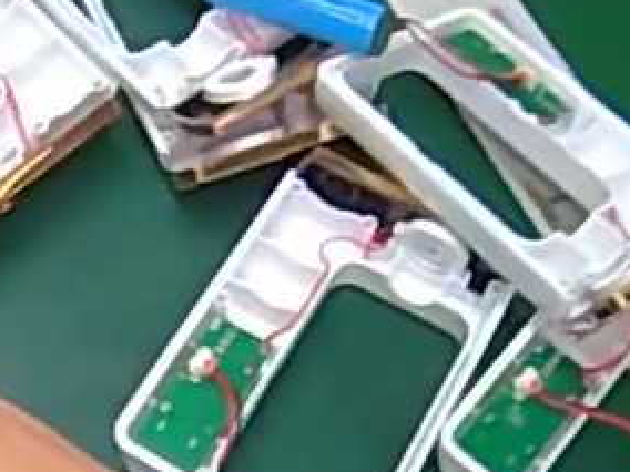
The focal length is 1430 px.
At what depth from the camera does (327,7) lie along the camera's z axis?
15.03 inches

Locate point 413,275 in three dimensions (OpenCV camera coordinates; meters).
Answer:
(0.026, 0.010, 0.382)

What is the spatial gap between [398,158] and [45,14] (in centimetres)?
11.1

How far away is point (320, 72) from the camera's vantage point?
0.381m

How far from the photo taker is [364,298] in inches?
14.94

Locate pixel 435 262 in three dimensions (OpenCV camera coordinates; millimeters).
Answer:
(32, 7, 380)

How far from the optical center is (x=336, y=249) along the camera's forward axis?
38.0 cm

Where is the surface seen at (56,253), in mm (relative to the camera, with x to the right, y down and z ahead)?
(-69, 5, 381)

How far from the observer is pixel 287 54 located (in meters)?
0.396

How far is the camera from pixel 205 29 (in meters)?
0.397

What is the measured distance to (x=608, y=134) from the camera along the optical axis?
1.301ft

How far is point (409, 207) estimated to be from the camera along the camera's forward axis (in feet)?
1.229

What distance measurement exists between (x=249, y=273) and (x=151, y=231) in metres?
0.032

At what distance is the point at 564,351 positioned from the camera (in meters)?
0.371

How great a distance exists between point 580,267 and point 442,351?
43 mm

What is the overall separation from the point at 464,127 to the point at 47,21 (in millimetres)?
122

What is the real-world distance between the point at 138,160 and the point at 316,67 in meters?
0.056
